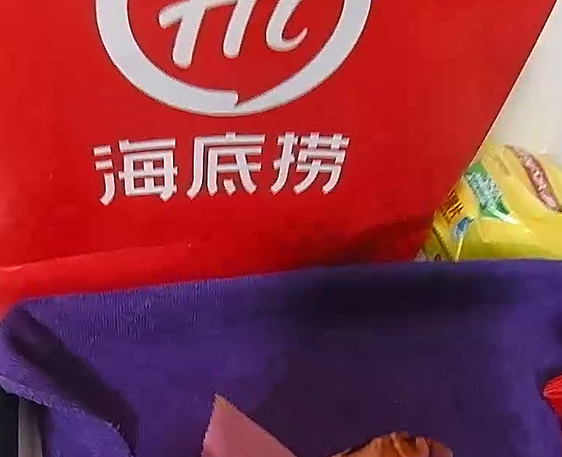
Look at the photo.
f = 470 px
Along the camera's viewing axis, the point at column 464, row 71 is 7 inches out.
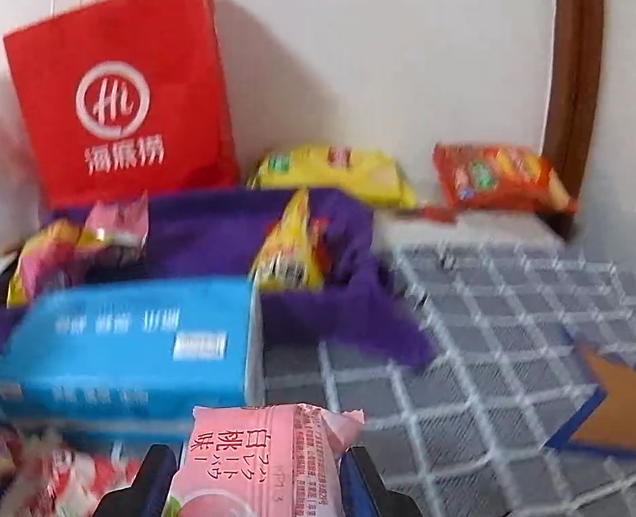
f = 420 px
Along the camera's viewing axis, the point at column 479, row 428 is 8 inches out.
